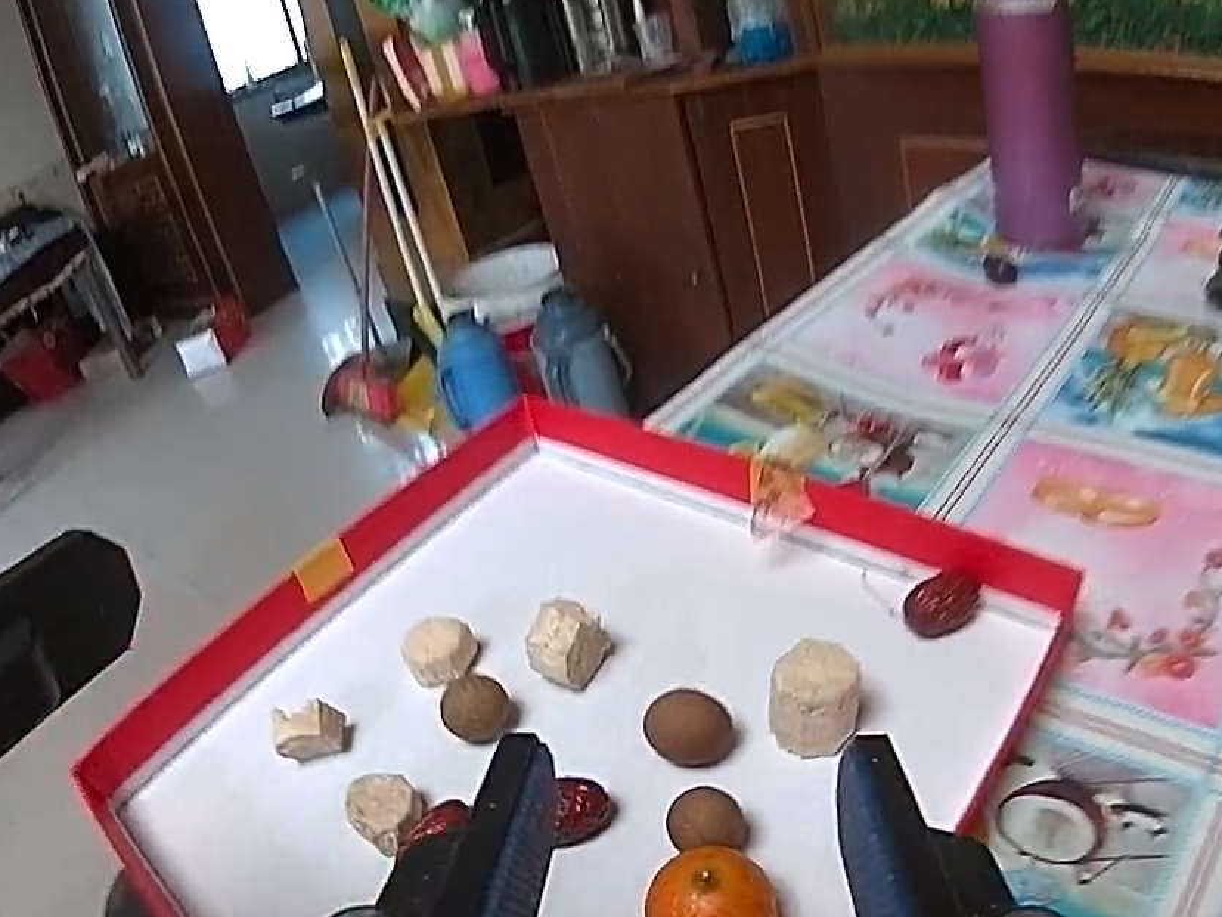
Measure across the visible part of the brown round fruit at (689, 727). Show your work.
Actual size ≈ 2.7 cm
Edges: (644, 727), (734, 727)
Size in the image = 734 - 644 = 90 px
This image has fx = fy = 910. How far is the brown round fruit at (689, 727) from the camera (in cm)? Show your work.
Distance from the camera = focal length * actual size / size in the image = 910 * 2.7 / 90 = 27.3 cm
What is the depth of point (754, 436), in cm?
41.9
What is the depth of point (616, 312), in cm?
183.2
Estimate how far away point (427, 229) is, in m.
2.095
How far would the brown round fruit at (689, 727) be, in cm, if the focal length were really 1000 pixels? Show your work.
Distance from the camera = focal length * actual size / size in the image = 1000 * 2.7 / 90 = 30.0 cm
